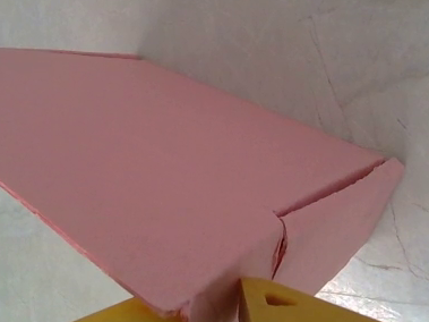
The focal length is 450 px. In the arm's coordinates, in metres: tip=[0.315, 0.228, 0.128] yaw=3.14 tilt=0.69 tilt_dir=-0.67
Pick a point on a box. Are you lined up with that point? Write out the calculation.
Box: at (135, 168)
Spot straight below the gripper: (215, 304)
Gap right in the image ≈ -0.030 m
Gap up in the image ≈ 0.025 m
Image right, in the arm's axes = (cos(yaw), sin(yaw)) = (cos(3.14), sin(3.14)) = (-1.000, 0.002)
Image up, in the arm's axes = (-sin(yaw), cos(yaw)) = (-0.002, -1.000)
Move = gap right · image right + gap up · image up = -0.030 · (-1.000, 0.002) + 0.025 · (-0.002, -1.000) = (0.030, -0.025) m
Goal = tip + move = (0.315, 0.228) + (0.030, -0.025) = (0.345, 0.203) m
Length of the move = √(0.030² + (-0.025)²) = 0.039 m
Lined up (within 0.02 m)? 0.039 ≥ 0.02, so no
